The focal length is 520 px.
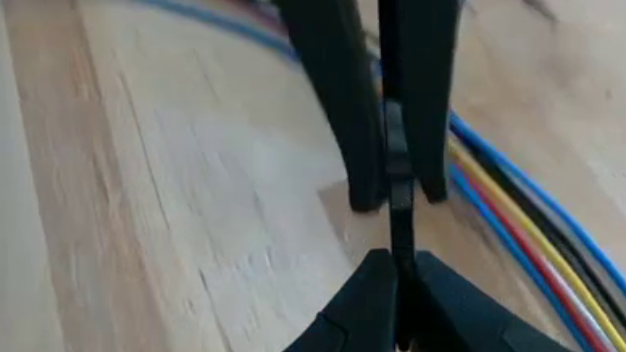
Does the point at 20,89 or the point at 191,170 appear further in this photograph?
the point at 20,89

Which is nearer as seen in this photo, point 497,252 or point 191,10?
point 497,252

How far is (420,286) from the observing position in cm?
8.7

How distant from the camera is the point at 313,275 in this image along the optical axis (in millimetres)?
159

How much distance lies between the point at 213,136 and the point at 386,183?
0.103m

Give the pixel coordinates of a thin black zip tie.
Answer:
[399,217]

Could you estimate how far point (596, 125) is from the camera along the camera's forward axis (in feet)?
0.572

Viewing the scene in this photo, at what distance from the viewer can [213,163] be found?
0.598 feet

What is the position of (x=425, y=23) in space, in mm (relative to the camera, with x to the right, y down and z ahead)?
(19, -26, 89)

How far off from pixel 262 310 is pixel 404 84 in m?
0.090

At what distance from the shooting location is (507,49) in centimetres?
19.4

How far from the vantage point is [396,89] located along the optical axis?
9.5 cm

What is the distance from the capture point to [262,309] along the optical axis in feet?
0.511

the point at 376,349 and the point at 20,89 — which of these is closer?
the point at 376,349

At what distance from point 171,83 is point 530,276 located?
0.143 metres

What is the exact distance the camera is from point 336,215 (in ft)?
0.551

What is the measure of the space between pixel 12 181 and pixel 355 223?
4.66 inches

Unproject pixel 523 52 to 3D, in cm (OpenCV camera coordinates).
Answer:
(7.9, -4.6, 19.2)
